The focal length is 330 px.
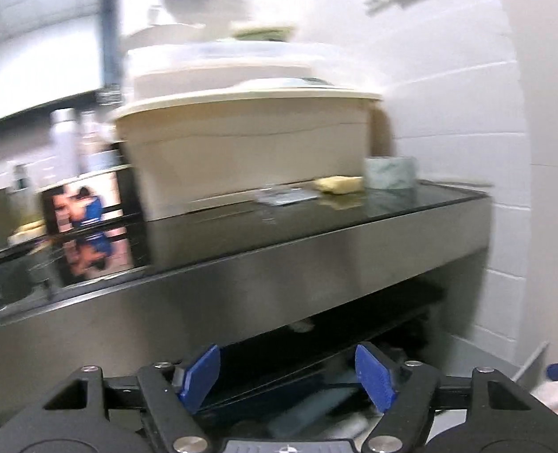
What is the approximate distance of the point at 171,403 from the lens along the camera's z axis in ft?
0.243

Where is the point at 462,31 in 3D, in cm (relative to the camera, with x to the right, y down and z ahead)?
(25.6, -29.5, 36.3)

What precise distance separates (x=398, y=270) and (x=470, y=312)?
245mm

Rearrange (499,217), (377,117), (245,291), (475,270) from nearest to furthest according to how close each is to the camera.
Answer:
(245,291) → (499,217) → (475,270) → (377,117)

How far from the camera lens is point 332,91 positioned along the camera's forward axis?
0.469 metres

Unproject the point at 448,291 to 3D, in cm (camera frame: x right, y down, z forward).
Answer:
(28.6, 10.4, 49.8)

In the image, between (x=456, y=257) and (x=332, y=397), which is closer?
(x=456, y=257)

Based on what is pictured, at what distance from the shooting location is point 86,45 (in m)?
0.577

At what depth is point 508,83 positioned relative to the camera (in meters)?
0.327

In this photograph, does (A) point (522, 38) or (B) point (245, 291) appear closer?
(B) point (245, 291)

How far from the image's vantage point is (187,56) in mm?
419

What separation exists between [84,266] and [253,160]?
0.282 meters

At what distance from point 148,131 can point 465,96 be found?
43.8 cm

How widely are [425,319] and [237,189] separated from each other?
365mm

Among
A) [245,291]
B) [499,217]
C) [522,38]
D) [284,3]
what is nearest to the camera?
[245,291]

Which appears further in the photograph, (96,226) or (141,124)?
(96,226)

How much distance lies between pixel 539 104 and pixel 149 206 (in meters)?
0.526

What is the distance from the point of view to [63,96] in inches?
22.71

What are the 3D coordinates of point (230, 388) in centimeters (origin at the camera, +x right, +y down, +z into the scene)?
(-5.7, 18.2, 34.0)

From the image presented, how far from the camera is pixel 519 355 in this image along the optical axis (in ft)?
1.219

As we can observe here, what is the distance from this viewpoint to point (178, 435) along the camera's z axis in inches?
2.38

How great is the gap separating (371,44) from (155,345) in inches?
23.21

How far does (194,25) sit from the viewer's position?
54.6 cm
